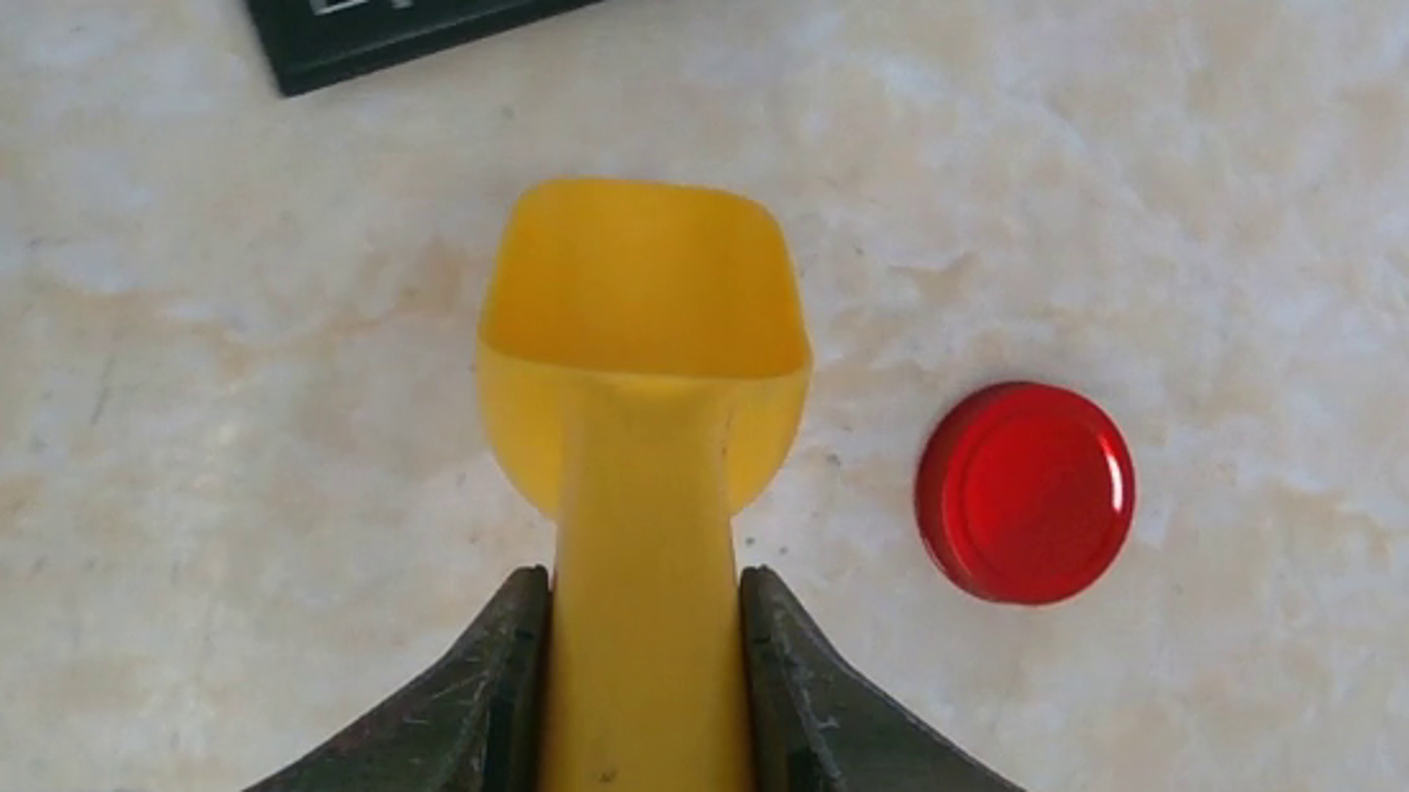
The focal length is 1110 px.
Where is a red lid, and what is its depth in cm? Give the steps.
Pixel: (1023, 483)
Endpoints: (1026, 383), (1026, 603)
Size in the image = 603 − 383 = 220 px
True size ≈ 6.2 cm
Depth = focal length × true size / size in the image = 1110 × 6.2 / 220 = 31.3 cm
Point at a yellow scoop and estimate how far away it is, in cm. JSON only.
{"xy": [639, 329], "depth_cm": 21.6}
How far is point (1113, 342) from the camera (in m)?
0.33
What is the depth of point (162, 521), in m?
0.27
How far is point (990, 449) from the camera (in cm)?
30.8
